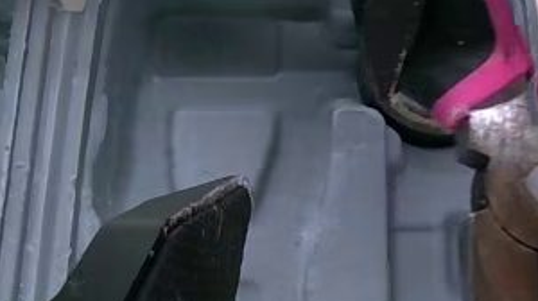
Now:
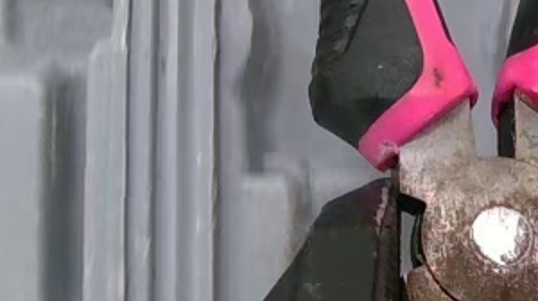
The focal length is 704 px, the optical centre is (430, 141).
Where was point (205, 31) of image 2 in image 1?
[59, 281]
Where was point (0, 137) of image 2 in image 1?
out of view
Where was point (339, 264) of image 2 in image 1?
on the gripper
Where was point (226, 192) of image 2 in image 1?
out of view
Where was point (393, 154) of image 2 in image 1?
moved
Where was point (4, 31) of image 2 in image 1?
out of view
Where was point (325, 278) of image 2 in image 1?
on the gripper
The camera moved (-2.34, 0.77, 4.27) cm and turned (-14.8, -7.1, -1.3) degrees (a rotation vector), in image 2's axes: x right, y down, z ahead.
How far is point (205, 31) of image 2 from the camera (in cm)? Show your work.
Same point in image 1: (59, 281)
Lens distortion: small
Without the rotation = (59, 281) rotated by (14.8, 7.1, 1.3) degrees = (168, 88)
Parallax in y = 88 - 31 = 57 px
Pixels from centre = 88 - 141 = -53 px
Depth = (focal length * move down - pixels from centre * move ahead) / parallax = (704 * 0.77 - (-53) * 4.27) / 57 = (542.08 - (-226.31)) / 57 = 768.39 / 57 = 13.5 cm
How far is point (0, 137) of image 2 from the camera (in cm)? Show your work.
Same point in image 1: out of view, so can't triangulate
Depth ~ 13.1 cm
